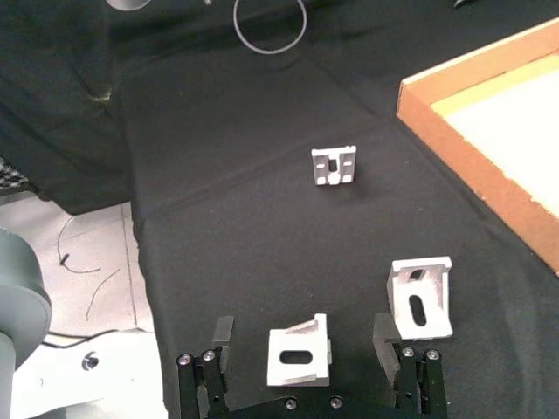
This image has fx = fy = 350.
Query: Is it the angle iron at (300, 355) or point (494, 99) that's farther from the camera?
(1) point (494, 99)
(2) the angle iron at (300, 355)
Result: 1
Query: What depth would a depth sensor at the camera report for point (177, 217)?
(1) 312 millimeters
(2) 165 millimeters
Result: 1
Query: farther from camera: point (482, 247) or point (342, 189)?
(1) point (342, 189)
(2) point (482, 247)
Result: 1
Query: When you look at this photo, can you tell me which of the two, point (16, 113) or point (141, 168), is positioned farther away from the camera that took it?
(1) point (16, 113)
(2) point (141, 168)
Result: 1
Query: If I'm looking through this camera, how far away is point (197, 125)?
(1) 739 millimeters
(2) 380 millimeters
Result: 2
